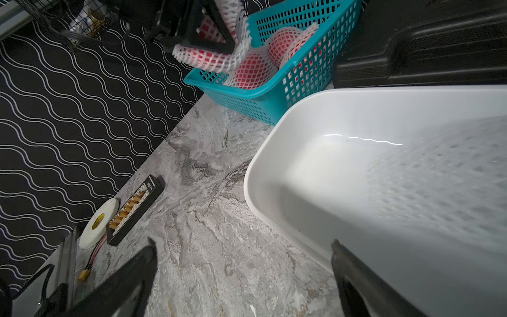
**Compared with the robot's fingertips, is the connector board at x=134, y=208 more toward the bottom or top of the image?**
Top.

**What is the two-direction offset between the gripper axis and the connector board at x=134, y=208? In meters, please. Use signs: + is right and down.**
-0.242, 0.180

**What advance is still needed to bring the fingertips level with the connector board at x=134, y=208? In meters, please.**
0.230

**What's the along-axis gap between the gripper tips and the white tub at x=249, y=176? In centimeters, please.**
10.7

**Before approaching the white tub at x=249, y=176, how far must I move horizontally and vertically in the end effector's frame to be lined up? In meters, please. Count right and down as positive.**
0.003, 0.021

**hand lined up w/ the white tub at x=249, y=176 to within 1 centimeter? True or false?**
False.

